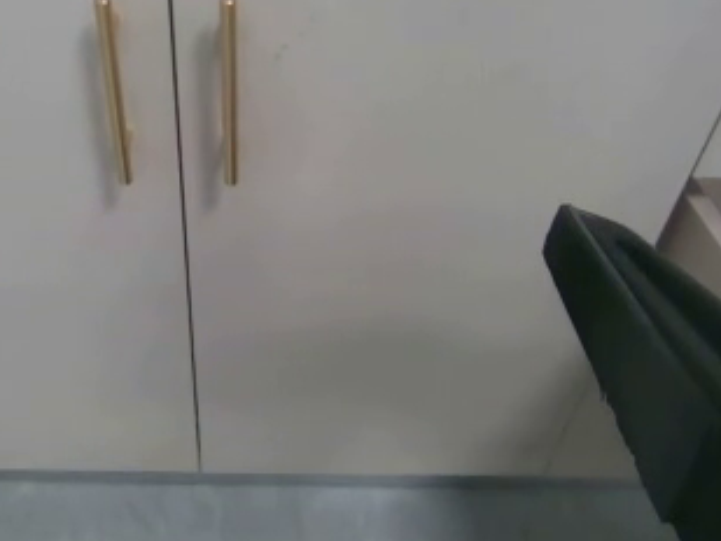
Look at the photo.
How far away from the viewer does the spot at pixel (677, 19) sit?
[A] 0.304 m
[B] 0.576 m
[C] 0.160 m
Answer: B
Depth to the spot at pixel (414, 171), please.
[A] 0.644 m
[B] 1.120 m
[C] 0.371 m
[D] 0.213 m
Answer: A
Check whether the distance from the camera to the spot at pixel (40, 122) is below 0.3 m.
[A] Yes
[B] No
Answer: B
